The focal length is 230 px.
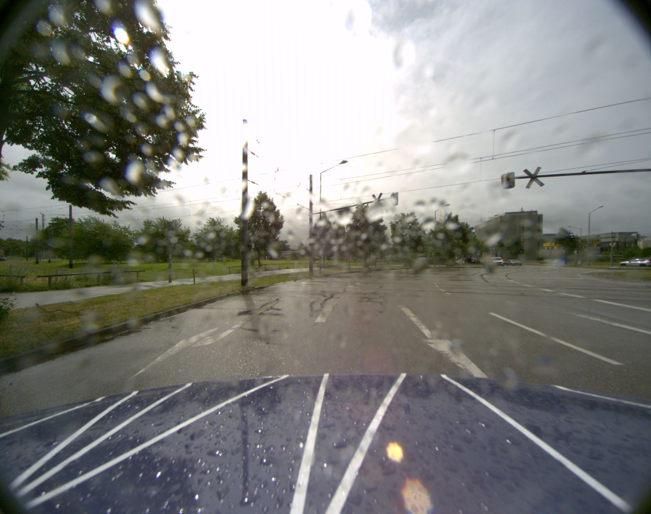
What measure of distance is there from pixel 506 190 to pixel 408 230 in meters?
23.4

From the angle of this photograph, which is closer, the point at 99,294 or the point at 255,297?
the point at 255,297

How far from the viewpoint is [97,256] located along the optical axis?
40.0 m

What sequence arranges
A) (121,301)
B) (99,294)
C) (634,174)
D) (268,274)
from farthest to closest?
(268,274) → (634,174) → (99,294) → (121,301)

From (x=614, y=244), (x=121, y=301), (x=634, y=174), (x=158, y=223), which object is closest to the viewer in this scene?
(x=121, y=301)

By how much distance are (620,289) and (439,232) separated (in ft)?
101

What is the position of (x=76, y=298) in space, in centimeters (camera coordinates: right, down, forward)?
(-1037, 160, 949)

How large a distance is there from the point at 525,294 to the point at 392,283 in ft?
20.7

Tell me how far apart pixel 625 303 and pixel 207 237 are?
54087 mm

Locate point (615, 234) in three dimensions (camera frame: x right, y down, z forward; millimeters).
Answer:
(38500, -3405, 30470)

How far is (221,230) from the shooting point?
162 feet

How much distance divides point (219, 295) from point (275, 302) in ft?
8.81

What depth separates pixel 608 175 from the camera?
11653 millimetres

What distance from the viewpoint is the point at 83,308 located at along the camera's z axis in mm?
7466

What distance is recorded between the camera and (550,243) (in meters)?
66.4

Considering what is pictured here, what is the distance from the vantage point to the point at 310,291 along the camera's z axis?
1117 cm

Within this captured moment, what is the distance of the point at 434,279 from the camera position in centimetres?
1699

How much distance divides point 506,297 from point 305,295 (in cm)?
813

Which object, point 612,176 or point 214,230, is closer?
point 612,176

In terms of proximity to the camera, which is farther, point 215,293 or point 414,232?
point 414,232

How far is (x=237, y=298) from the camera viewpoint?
379 inches

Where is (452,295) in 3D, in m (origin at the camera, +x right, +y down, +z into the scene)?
(5.31, 1.52, 9.64)

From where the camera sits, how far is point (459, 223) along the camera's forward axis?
3961cm
